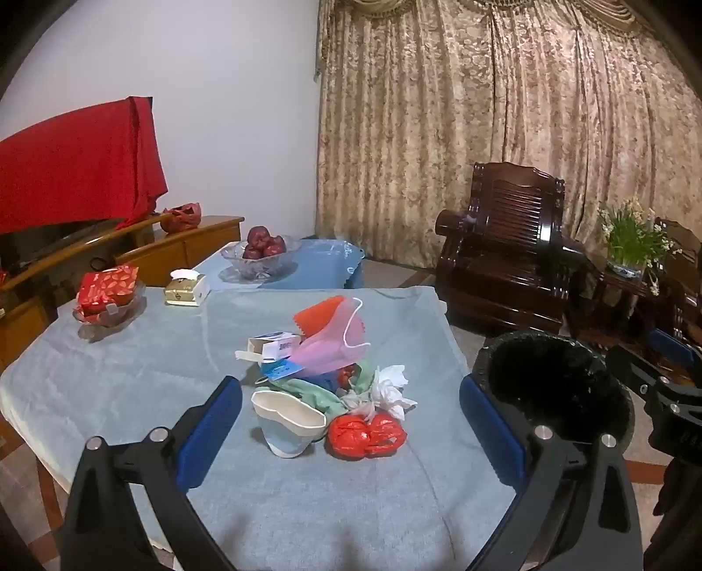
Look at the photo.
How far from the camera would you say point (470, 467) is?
25.6 cm

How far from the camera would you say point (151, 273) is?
107.2 cm

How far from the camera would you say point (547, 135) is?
128.3 cm

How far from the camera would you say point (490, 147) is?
156.5 cm

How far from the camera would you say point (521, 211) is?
150.6 cm

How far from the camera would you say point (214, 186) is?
164.1 cm

